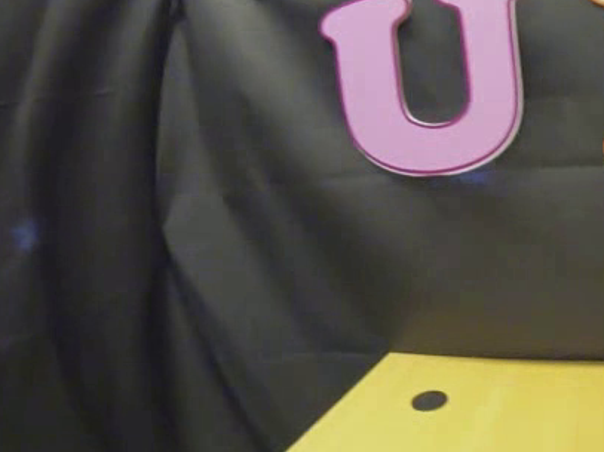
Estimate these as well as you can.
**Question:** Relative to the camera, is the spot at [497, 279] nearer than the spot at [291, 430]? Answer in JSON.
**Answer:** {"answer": true}

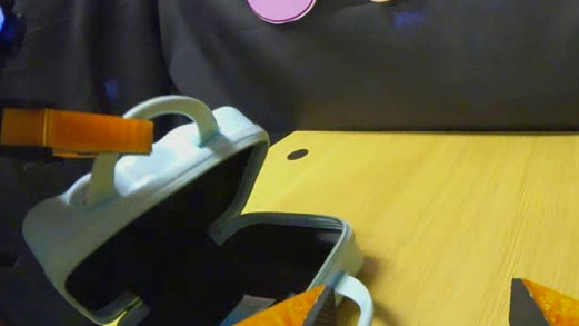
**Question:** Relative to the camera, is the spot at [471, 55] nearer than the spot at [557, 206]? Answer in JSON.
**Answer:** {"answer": false}

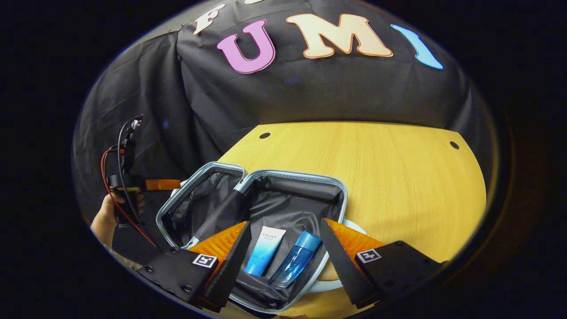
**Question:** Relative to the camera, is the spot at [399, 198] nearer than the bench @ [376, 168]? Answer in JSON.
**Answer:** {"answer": true}

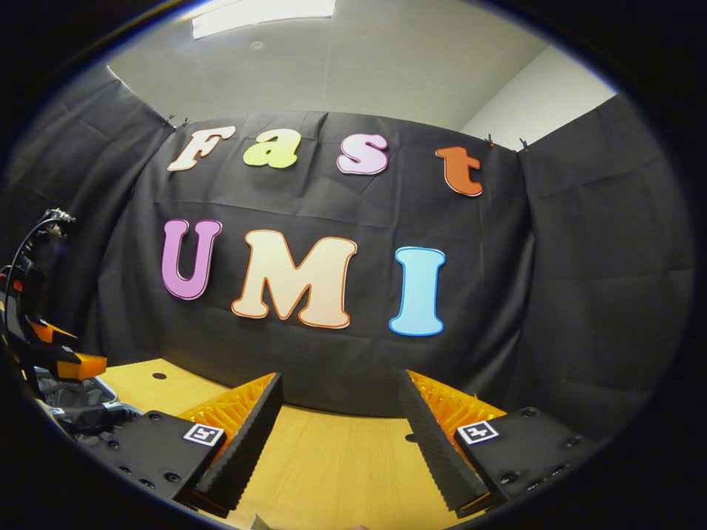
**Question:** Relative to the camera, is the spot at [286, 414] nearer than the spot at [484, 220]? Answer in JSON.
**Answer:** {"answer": true}

